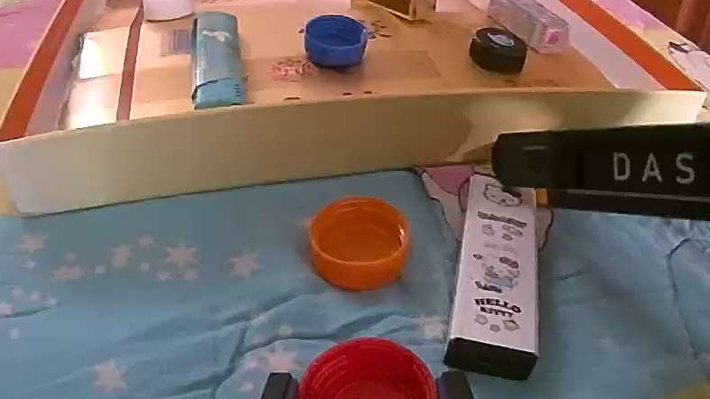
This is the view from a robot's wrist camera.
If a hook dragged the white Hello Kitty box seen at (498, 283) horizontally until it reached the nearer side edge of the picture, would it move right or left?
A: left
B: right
B
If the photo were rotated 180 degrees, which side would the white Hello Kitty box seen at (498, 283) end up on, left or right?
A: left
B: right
A
